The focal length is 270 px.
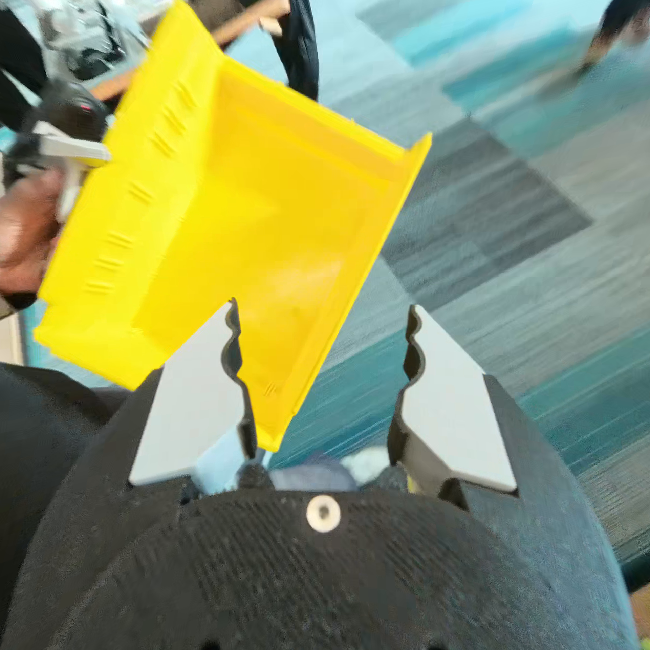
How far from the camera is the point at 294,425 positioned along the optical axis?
1.171 m

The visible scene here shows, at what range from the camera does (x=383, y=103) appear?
67.39 inches

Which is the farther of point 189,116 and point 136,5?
point 136,5

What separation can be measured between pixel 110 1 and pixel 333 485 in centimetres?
177.1

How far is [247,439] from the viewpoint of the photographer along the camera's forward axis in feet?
0.240

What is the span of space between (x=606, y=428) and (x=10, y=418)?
1.535 metres

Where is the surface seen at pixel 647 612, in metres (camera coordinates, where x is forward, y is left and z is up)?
(0.777, -0.919, -0.819)

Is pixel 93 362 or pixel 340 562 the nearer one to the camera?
pixel 340 562

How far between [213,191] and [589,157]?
1947 millimetres

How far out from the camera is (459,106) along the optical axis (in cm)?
160.9

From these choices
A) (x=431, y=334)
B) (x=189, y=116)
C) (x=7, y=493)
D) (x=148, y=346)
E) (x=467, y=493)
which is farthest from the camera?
(x=148, y=346)

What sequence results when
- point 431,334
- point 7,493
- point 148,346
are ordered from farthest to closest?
point 148,346 → point 7,493 → point 431,334

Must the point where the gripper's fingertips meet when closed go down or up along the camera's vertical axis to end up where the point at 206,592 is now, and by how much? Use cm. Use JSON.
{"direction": "down", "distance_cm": 5.5}

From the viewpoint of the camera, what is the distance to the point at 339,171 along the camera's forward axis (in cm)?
28.7

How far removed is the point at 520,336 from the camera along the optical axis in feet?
3.772

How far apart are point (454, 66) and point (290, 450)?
243.2cm

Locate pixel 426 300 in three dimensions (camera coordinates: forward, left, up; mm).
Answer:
(1261, -469, 113)

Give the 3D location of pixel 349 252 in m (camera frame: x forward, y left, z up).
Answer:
(0.286, -0.026, 0.076)

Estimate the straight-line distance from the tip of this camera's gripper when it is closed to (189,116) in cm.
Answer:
23.9

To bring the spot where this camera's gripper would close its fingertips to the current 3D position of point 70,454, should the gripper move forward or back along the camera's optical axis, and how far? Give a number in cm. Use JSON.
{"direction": "forward", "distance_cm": 8.4}

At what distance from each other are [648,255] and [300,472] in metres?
1.701

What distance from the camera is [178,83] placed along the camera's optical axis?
229 millimetres

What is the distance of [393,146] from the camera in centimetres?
24.9

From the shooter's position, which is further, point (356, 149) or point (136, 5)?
point (136, 5)

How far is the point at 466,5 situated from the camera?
1.901 metres

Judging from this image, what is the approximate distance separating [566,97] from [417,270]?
1.369 metres

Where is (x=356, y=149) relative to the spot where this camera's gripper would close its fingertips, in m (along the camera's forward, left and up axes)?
(0.109, -0.030, 0.154)
